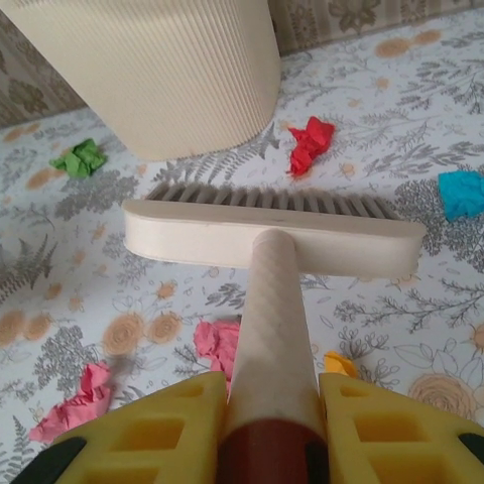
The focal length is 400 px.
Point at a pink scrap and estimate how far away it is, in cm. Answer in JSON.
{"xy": [89, 403], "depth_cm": 30.1}
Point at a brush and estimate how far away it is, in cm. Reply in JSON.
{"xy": [281, 234], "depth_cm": 18.1}
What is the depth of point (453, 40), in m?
0.441
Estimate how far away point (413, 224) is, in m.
0.202
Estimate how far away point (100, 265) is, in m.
0.411
